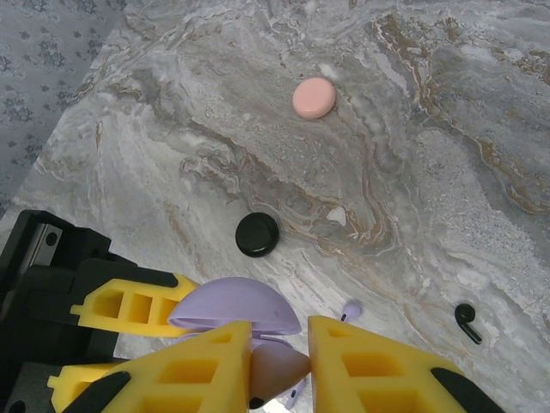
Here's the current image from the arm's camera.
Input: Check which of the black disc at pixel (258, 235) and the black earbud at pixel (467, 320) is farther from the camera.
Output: The black disc
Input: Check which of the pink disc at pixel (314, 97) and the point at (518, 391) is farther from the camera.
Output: The pink disc at pixel (314, 97)
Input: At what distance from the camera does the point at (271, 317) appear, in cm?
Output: ~11 cm
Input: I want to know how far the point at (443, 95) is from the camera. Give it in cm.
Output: ~34 cm
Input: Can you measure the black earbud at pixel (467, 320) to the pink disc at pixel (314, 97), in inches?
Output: ~11 in
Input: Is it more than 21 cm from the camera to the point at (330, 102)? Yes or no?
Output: Yes
